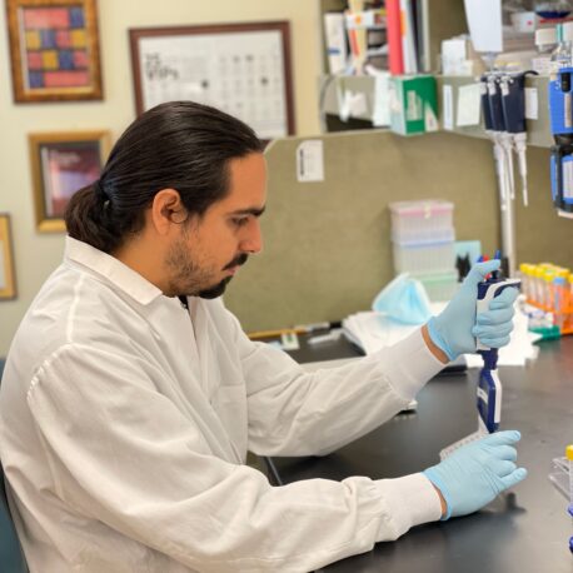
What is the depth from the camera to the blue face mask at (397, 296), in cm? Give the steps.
Edges: (372, 303), (430, 303)
Actual size parallel to the image plane ≈ 14.6 cm
Size in the image = 430 - 372 = 58 px
Focal length ≈ 990 px
Distance = focal length * actual size / size in the image = 990 * 14.6 / 58 = 249.2 cm
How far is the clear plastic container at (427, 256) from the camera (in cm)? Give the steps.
Edges: (393, 260), (454, 257)
Actual size parallel to the image plane ≈ 16.6 cm
Size in the image = sqrt((454 - 393)^2 + (260 - 257)^2) = 61 px
Distance = focal length * actual size / size in the image = 990 * 16.6 / 61 = 269.4 cm
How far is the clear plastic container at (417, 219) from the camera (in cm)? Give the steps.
Edges: (390, 222), (454, 222)
Actual size parallel to the image plane ≈ 16.9 cm
Size in the image = 454 - 390 = 64 px
Distance = focal length * actual size / size in the image = 990 * 16.9 / 64 = 261.4 cm
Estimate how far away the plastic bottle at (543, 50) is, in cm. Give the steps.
Edges: (547, 26), (542, 75)
Actual size parallel to the image plane ≈ 9.3 cm
Size in the image = sqrt((547 - 542)^2 + (75 - 26)^2) = 49 px
Distance = focal length * actual size / size in the image = 990 * 9.3 / 49 = 187.9 cm
